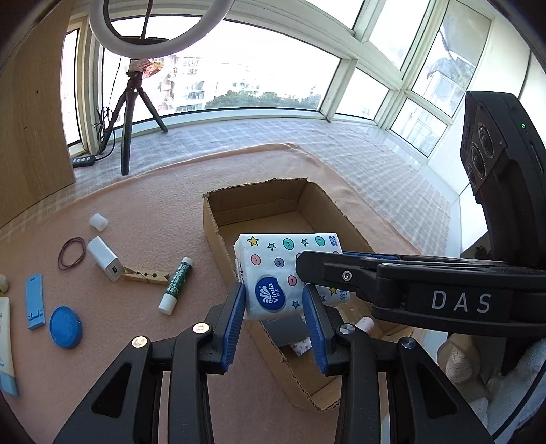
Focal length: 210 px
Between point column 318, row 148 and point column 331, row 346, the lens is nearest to point column 331, row 346.
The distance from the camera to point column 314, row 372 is 19.1 centimetres.
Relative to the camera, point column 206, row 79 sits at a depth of 45.0 centimetres.
